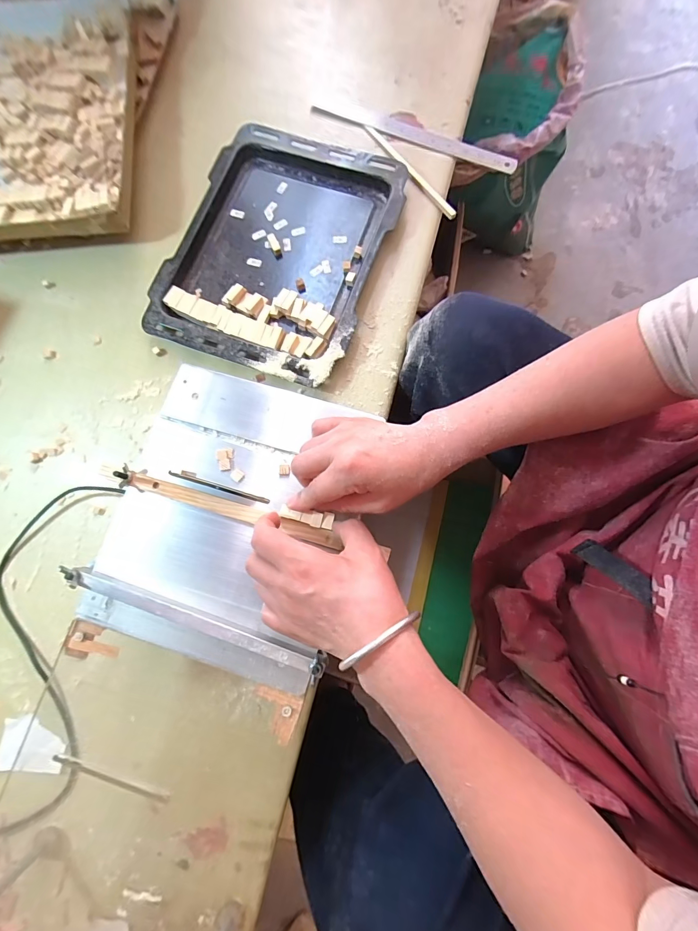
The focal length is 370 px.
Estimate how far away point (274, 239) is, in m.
0.501
